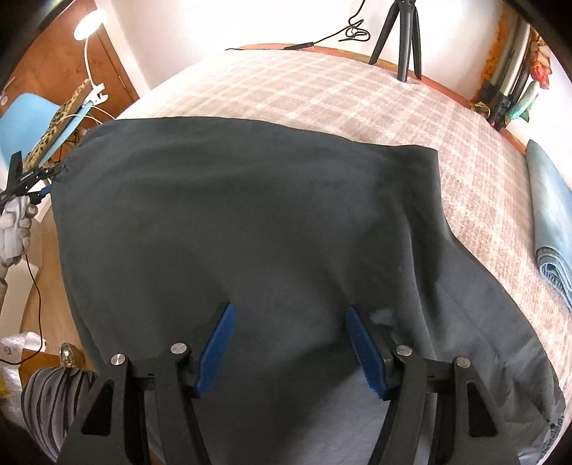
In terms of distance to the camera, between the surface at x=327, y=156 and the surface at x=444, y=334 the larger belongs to the surface at x=327, y=156.
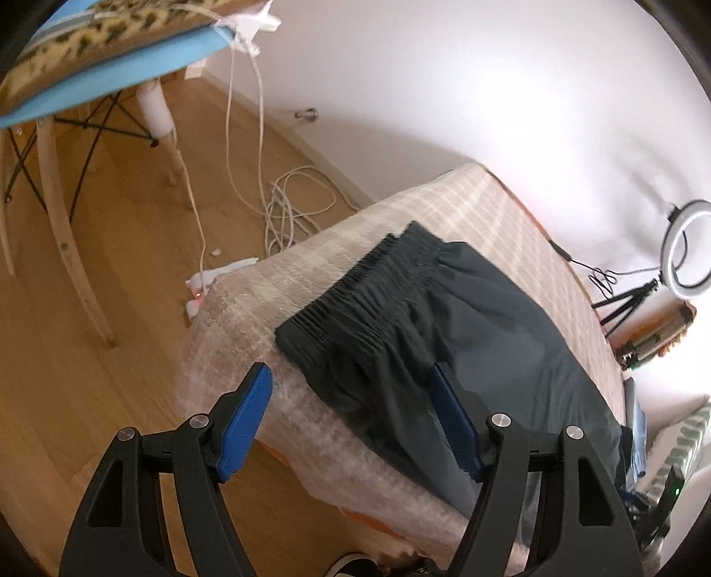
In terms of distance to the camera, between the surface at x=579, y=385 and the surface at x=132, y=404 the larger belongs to the surface at x=132, y=404.
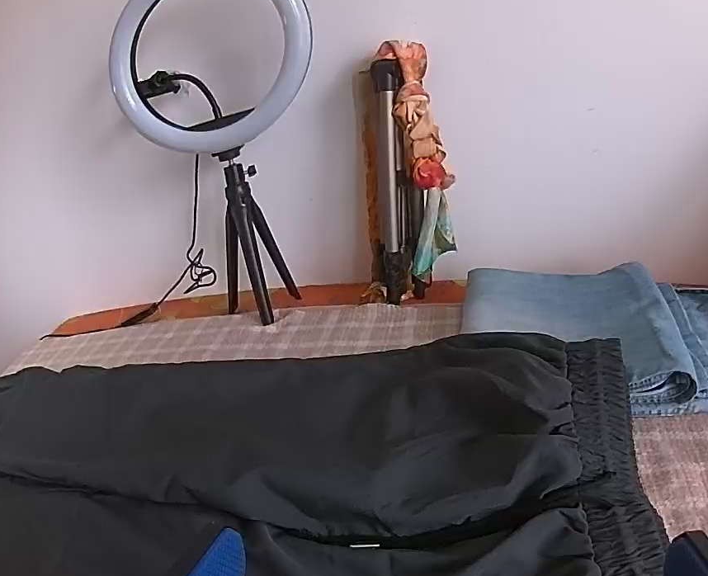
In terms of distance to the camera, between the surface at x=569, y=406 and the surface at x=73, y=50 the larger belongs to the surface at x=73, y=50.
